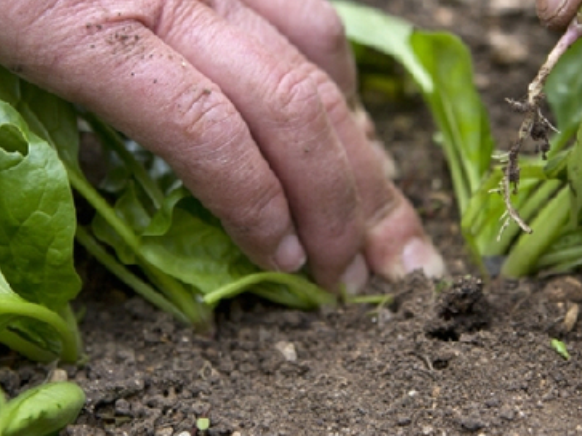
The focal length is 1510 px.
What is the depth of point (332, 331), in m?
0.37
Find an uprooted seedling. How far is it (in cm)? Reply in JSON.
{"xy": [568, 39], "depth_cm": 30.8}
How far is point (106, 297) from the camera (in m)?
0.37
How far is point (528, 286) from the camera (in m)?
0.36
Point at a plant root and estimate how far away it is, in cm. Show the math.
Pixel: (533, 125)
Endpoints: (499, 233), (573, 21)
Span in the image = sqrt((573 - 499)^2 + (233 - 21)^2) = 225 px
True span ≈ 4.7 cm
Depth = focal length * true span / span in the image = 1510 * 4.7 / 225 = 31.5 cm
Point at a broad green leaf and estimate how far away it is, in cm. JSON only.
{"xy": [10, 197], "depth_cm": 32.0}
